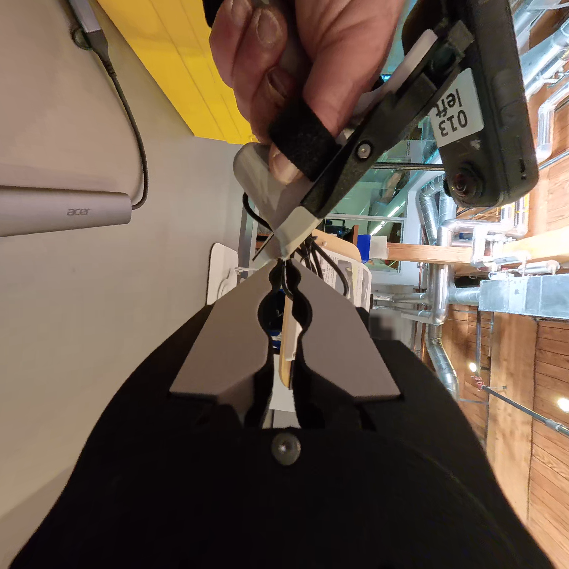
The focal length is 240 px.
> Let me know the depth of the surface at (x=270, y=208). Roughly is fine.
14 centimeters
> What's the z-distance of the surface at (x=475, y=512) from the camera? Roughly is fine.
4 centimeters
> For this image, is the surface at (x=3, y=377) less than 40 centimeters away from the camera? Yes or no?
yes
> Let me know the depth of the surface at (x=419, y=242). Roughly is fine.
407 centimeters
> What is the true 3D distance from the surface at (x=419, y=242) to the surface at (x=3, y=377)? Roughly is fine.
470 centimeters
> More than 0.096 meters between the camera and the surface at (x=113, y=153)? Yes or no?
yes
